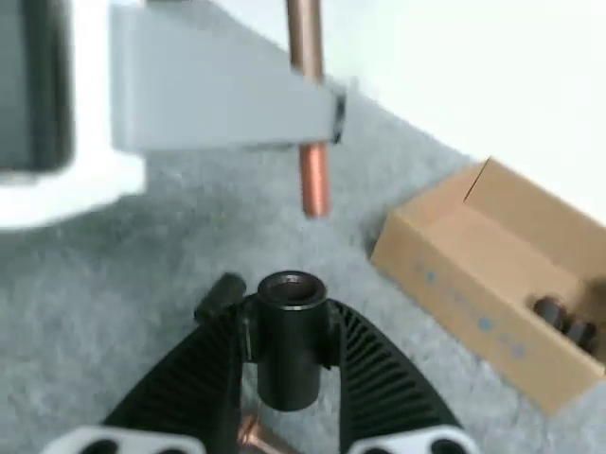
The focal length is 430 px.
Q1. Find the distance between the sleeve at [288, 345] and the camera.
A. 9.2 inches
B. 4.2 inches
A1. B

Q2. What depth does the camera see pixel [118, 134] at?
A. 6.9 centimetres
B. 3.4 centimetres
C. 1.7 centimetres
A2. A

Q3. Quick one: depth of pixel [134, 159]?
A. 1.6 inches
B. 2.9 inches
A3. B

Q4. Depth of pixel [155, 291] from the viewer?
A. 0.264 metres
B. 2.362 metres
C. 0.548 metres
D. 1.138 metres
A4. A

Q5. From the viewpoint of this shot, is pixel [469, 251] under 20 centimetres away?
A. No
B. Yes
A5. A

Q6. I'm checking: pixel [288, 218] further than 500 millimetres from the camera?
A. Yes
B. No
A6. B

